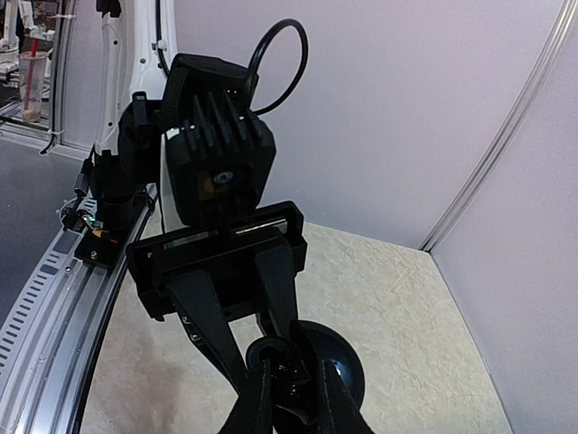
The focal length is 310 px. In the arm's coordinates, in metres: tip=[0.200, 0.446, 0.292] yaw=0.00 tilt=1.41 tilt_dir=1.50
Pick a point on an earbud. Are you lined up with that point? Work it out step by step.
Earbud: at (291, 361)
Going straight down, the gripper lands at: (290, 378)
Error right in the image ≈ 0.002 m
Error up in the image ≈ 0.010 m
Image right, in the arm's axes = (cos(yaw), sin(yaw)) = (cos(0.00), sin(0.00)) = (1.000, 0.000)
Image up, in the arm's axes = (-sin(yaw), cos(yaw)) = (0.000, 1.000)
Move = error right * image right + error up * image up = 0.002 * (1.000, 0.000) + 0.010 * (0.000, 1.000) = (0.002, 0.010) m
Goal = tip + move = (0.200, 0.446) + (0.002, 0.010) = (0.202, 0.456) m
Distance to move = sqrt(0.002^2 + 0.010^2) = 0.010 m
Lined up (within 0.02 m)? 0.010 < 0.02, so yes
